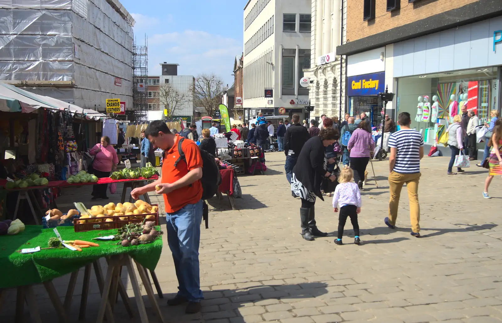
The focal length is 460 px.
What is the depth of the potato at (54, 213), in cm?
497.7
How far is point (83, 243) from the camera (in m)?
4.059
